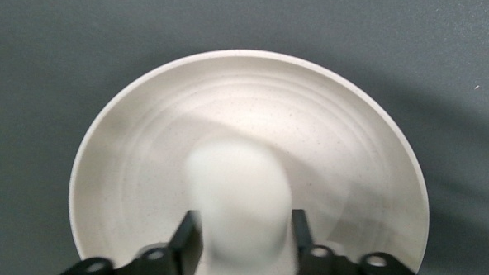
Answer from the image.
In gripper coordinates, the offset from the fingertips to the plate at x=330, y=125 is 45 mm right, 58 mm up and 15 mm forward.
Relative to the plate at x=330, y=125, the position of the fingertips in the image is lower.
